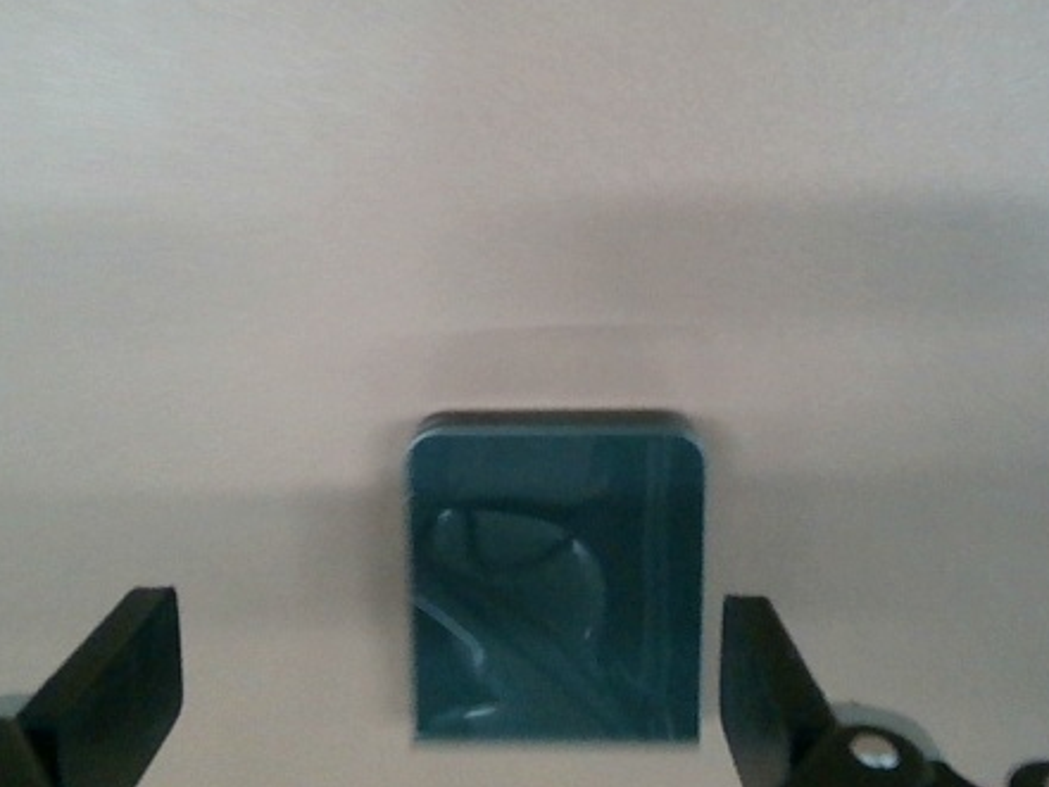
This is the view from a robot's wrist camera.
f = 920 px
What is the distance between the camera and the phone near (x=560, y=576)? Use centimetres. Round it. I'd say 23 centimetres.
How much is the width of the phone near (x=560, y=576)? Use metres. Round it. Looks like 0.07 metres.
